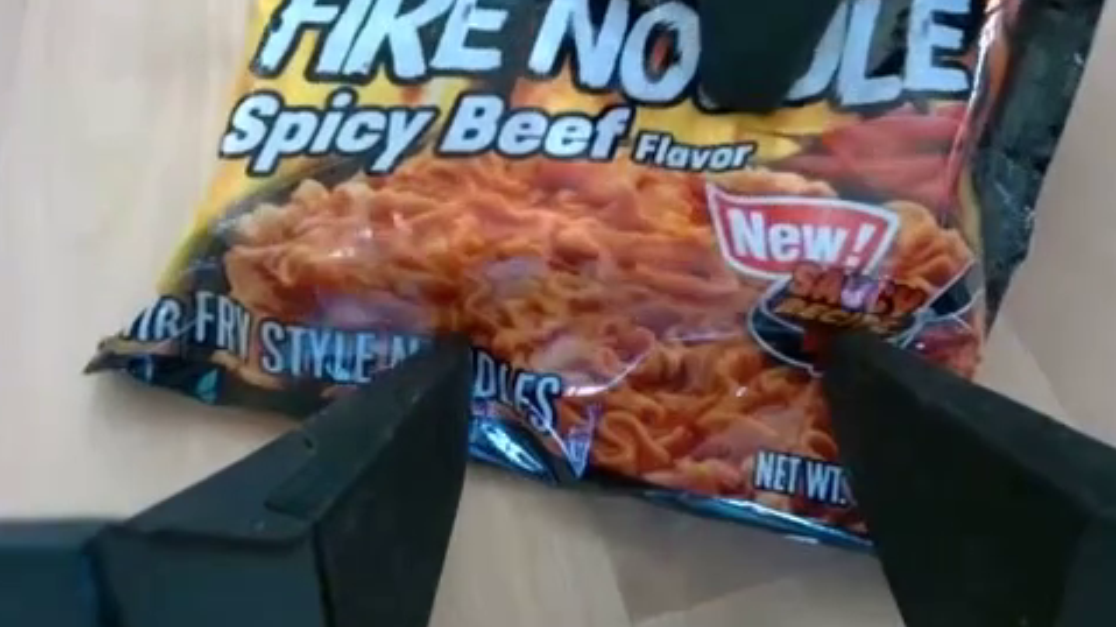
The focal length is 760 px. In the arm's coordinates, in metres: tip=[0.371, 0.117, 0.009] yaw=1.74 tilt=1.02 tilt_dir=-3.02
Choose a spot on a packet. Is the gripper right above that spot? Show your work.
Packet: at (604, 224)
Spot straight below the gripper: (655, 378)
Offset right in the image ≈ -0.009 m
Offset up in the image ≈ 0.014 m
Image right, in the arm's axes = (cos(yaw), sin(yaw)) = (cos(1.74), sin(1.74)) = (-0.168, 0.986)
Image up, in the arm's axes = (-sin(yaw), cos(yaw)) = (-0.986, -0.168)
Move = offset right * image right + offset up * image up = -0.009 * (-0.168, 0.986) + 0.014 * (-0.986, -0.168) = (-0.012, -0.011) m
Goal = tip + move = (0.371, 0.117) + (-0.012, -0.011) = (0.359, 0.106) m
Distance to move = sqrt((-0.012)^2 + (-0.011)^2) = 0.016 m
Lined up (within 0.02 m)? 0.016 < 0.02, so yes
